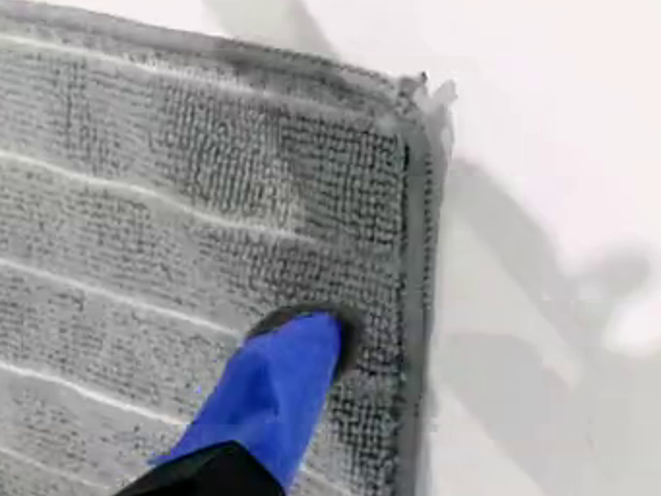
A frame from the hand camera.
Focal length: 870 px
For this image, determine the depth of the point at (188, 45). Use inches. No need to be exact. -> 7 inches
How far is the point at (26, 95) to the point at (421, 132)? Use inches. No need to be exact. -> 4 inches
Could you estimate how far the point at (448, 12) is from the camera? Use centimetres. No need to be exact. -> 15 centimetres
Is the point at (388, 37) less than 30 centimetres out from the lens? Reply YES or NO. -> YES
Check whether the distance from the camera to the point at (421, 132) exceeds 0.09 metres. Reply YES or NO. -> YES
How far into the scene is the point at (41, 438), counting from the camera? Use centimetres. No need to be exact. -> 23 centimetres
